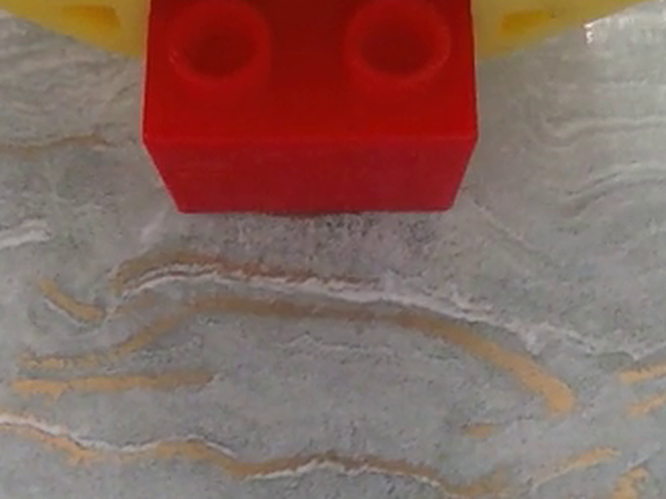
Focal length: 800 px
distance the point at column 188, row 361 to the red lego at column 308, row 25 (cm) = 3.9
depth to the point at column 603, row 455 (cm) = 8.4
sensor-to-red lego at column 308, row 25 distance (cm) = 7.4
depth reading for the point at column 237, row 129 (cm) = 7.3
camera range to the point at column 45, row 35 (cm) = 10.3
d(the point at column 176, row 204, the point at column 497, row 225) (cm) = 3.7
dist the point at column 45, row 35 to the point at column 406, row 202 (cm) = 5.1
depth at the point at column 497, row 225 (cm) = 9.2
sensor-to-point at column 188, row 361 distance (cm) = 8.9
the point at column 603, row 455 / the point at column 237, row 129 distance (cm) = 5.1
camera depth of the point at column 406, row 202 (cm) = 9.0
